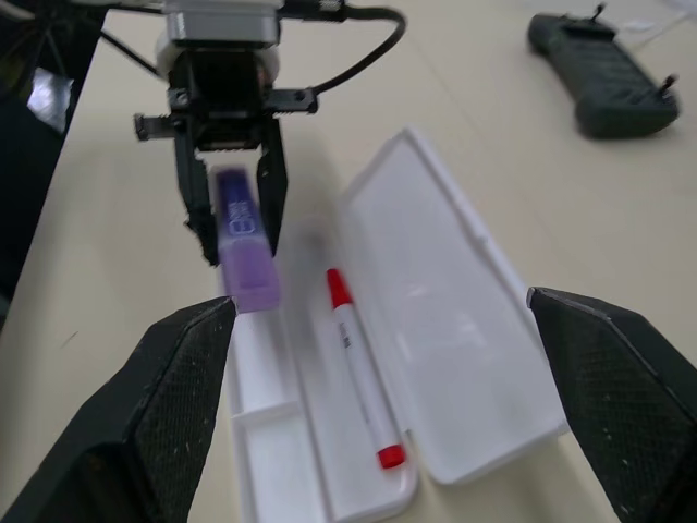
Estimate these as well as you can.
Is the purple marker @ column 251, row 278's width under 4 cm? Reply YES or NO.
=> YES
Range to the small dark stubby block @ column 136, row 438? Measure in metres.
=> 0.056 m
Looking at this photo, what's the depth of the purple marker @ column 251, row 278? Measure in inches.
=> 8.2 in
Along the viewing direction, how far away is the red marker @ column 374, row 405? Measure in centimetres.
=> 23.5 cm
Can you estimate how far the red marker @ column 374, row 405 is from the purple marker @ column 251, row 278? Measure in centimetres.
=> 9.8 cm
